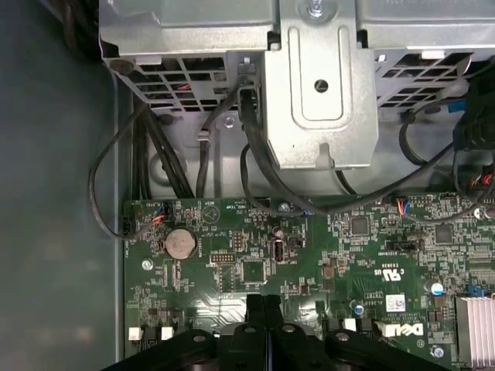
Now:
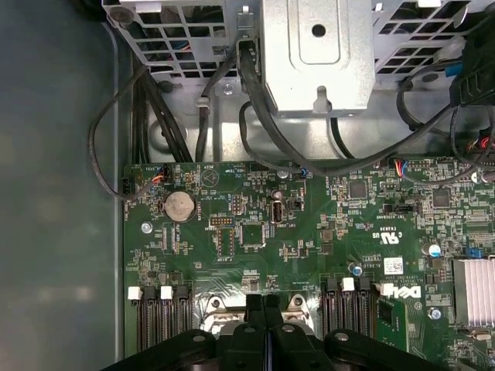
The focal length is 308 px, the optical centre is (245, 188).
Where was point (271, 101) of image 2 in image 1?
[273, 157]
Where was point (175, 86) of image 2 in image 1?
[176, 119]
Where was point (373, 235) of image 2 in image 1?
[375, 272]
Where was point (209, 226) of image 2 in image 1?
[210, 263]
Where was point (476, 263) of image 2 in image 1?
[479, 301]
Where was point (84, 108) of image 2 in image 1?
[84, 153]
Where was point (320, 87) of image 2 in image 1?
[323, 144]
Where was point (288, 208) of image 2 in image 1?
[290, 245]
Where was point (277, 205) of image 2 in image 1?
[278, 244]
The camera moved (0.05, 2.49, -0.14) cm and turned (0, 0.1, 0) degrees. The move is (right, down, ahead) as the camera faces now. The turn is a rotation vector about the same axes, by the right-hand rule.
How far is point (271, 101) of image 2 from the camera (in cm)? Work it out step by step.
In image 1: (273, 157)
Lens distortion: small
Corrected for the turn = (273, 157) rotated by (0, -0.1, 0) degrees = (272, 157)
Disparity in y = 157 − 101 = 56 px
Pixels from centre = 157 − 188 = -31 px
Depth = (focal length × move down − pixels from centre × move ahead) ÷ disparity = (308 × 2.49 − (-31) × (-0.14)) ÷ 56 = (766.92 − 4.34) ÷ 56 = 762.58 ÷ 56 = 13.6 cm
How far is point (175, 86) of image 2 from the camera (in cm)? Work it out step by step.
In image 1: (176, 119)
Lens distortion: small
Corrected for the turn = (176, 119) rotated by (0, -0.1, 0) degrees = (175, 119)
Disparity in y = 119 − 86 = 33 px
Pixels from centre = 119 − 188 = -69 px
Depth = (focal length × move down − pixels from centre × move ahead) ÷ disparity = (308 × 2.49 − (-69) × (-0.14)) ÷ 33 = (766.92 − 9.66) ÷ 33 = 757.26 ÷ 33 = 22.9 cm
